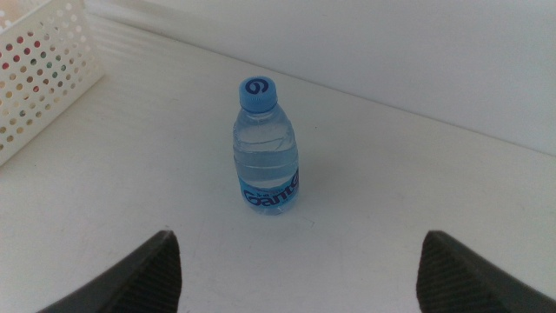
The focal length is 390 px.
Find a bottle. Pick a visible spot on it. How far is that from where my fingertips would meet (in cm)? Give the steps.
Where the fingertips would meet: at (299, 260), depth: about 11.9 cm
Bottle: at (265, 147), depth: about 35.9 cm
Ahead = object depth - fingertip depth = 35.9 - 11.9 = 24.0 cm
Right of the fingertips: about -1.8 cm
Down from the fingertips: about -3.9 cm
Distance = sqrt(ahead^2 + right^2 + down^2) = sqrt(24.0^2 + (-1.8)^2 + (-3.9)^2) = 24.4 cm
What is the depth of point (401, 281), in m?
0.40
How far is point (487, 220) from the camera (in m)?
0.44
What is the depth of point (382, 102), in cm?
56.6
